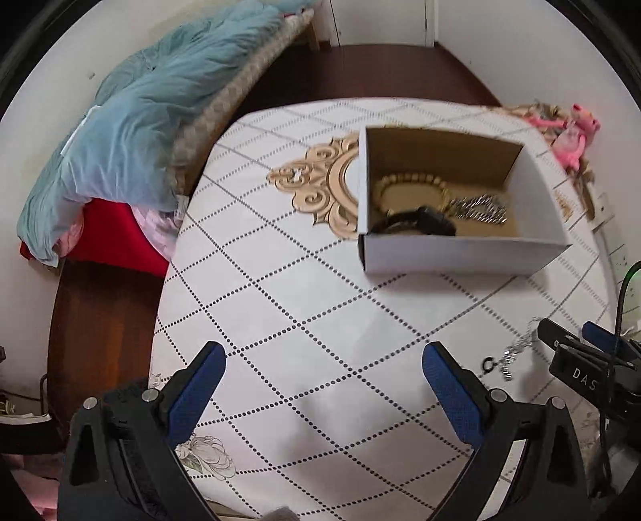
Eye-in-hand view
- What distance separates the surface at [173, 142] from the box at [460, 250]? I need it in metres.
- As the crow flies, the surface at [173, 142] to the box at [460, 250] is 0.487m.
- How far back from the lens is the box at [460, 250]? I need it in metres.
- The box at [460, 250] lies at roughly 0.153m from the camera.
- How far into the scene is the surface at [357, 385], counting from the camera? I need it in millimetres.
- The estimated depth of the surface at [357, 385] from the camera is 181mm.
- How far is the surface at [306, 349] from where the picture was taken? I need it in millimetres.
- The surface at [306, 349] lies at roughly 199mm from the camera.
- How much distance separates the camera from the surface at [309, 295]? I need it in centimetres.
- From where the picture was taken, the surface at [309, 295] is about 21.7cm away.
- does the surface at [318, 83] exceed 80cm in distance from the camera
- yes
